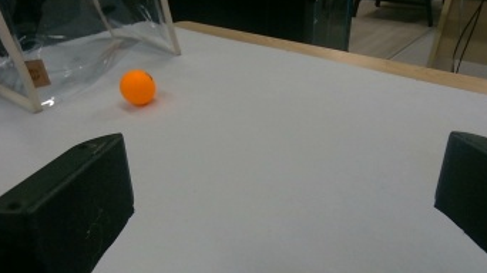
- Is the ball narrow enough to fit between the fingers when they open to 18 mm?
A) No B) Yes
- A)
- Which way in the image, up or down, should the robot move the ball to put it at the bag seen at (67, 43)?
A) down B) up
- B)
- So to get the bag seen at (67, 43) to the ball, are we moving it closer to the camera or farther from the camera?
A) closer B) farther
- A)
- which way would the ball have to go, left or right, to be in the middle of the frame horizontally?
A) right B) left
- A)
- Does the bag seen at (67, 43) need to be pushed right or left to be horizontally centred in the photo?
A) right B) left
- A)
